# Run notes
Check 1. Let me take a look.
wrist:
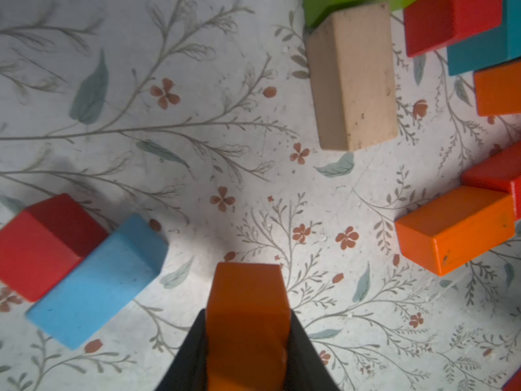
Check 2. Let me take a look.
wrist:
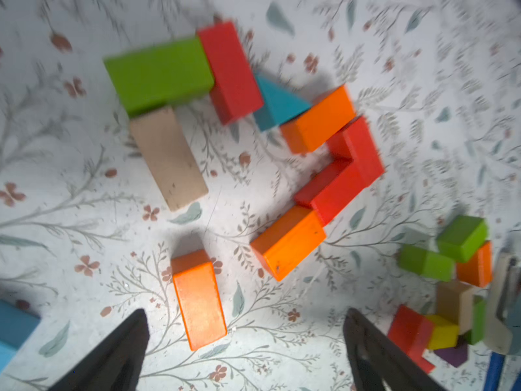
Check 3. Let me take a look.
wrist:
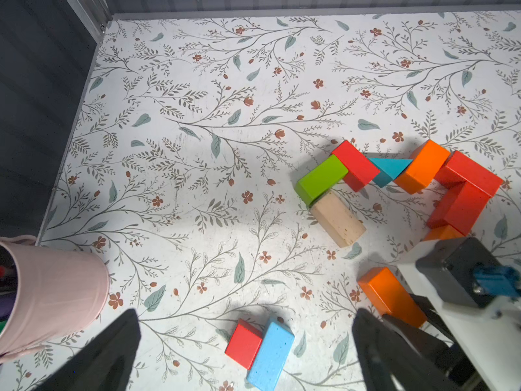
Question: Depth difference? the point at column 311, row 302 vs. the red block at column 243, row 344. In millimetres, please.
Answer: 40

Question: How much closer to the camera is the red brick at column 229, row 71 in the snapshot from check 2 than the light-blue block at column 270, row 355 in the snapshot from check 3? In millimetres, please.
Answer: 73

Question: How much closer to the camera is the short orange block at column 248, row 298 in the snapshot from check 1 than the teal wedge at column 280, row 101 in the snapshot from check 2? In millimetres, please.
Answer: 94

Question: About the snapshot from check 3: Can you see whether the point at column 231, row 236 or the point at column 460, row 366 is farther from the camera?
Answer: point at column 231, row 236

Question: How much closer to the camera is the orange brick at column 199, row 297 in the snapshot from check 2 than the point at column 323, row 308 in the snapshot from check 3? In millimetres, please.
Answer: 108

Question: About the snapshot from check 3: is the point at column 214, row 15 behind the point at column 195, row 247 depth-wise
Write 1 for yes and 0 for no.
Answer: 1

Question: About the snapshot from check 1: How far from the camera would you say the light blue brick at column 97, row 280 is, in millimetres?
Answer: 96

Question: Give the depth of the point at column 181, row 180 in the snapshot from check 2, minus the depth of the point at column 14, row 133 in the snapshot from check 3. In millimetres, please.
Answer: -138

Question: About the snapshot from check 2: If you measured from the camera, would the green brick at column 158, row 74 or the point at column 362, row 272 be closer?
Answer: green brick at column 158, row 74

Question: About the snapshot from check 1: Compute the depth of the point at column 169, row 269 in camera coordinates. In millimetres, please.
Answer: 132

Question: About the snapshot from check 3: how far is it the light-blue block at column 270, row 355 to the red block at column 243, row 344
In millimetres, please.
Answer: 29

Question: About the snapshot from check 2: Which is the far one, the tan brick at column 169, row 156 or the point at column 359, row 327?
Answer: tan brick at column 169, row 156

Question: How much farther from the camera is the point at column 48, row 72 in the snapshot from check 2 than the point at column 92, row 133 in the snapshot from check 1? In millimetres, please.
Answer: 22

